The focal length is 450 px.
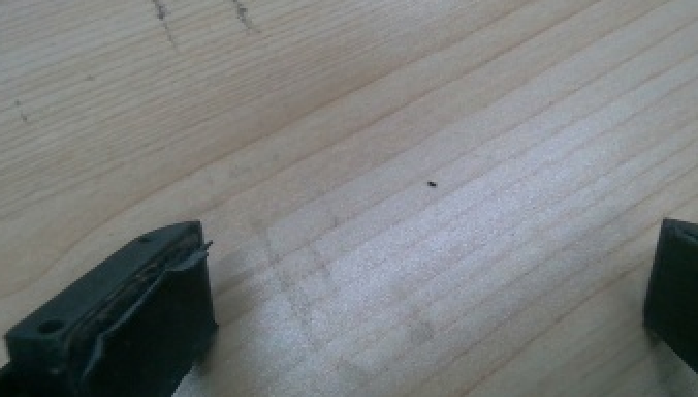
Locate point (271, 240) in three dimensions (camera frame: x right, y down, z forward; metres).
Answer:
(-0.018, 0.010, 0.106)

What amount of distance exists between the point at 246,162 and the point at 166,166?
20mm

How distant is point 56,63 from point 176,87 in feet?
0.121

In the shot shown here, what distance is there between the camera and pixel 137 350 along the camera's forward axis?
0.218 ft

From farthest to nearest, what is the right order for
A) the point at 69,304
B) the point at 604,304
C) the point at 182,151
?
the point at 182,151, the point at 604,304, the point at 69,304

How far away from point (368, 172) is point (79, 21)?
99mm

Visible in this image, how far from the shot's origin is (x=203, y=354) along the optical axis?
0.318ft

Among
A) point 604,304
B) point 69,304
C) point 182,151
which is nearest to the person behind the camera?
point 69,304

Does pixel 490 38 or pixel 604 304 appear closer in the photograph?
pixel 604 304

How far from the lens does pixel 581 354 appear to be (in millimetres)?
92

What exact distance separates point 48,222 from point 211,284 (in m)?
0.044

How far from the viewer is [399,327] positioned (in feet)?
0.316

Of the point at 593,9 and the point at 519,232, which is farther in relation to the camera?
the point at 593,9

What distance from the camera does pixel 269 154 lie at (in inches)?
4.55

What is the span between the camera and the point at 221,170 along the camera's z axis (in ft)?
0.375

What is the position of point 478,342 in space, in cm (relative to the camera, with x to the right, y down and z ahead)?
(2.8, 3.1, 9.4)

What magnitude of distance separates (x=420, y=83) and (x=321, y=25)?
34 mm

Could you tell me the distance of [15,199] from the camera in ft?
0.379

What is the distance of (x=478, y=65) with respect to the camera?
0.124 metres

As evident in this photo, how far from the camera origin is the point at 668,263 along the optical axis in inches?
2.98

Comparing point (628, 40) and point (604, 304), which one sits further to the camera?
point (628, 40)

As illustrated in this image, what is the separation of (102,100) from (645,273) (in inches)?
5.69

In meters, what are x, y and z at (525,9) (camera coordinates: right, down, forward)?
(0.053, -0.056, 0.131)
